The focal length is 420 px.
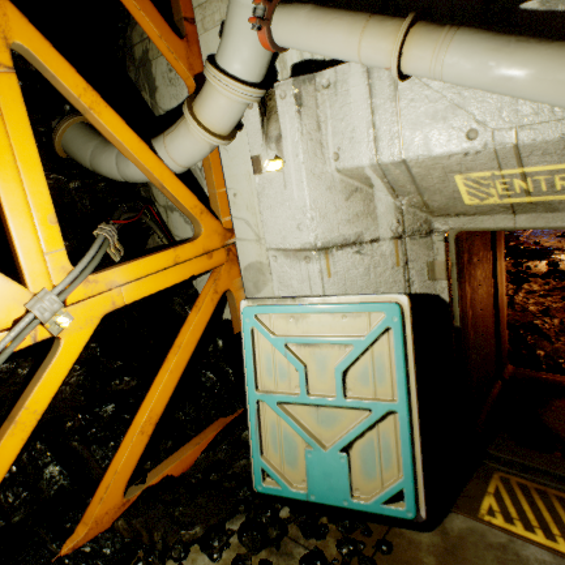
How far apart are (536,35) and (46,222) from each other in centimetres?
375

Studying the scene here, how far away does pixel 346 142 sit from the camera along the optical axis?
3.67 m

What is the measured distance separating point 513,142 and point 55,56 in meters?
3.71

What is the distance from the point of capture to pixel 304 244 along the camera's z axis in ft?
13.6

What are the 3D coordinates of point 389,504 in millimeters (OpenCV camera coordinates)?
(911, 1933, 3911)

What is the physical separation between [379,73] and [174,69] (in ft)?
9.45

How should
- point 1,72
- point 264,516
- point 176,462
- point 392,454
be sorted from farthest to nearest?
point 176,462, point 264,516, point 392,454, point 1,72

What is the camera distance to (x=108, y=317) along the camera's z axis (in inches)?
220

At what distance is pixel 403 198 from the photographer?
390 cm

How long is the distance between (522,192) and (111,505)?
15.3 feet

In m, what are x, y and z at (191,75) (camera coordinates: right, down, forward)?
(-1.05, -2.37, 4.55)

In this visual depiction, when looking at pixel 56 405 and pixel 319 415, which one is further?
pixel 56 405

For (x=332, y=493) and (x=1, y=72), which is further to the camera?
(x=332, y=493)

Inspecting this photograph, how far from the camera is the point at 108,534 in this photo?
4.12m

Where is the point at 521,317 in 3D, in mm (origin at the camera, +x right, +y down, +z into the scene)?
(3783, 538, 7238)

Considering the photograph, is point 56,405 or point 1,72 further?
point 56,405

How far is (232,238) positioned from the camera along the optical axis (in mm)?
5253

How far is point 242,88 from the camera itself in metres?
3.67

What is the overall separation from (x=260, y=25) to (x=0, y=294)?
3049mm

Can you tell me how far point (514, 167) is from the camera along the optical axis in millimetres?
3163

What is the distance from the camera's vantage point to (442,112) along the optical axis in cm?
315

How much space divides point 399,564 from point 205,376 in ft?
9.96

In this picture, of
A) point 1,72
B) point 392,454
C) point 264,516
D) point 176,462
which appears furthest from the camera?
point 176,462
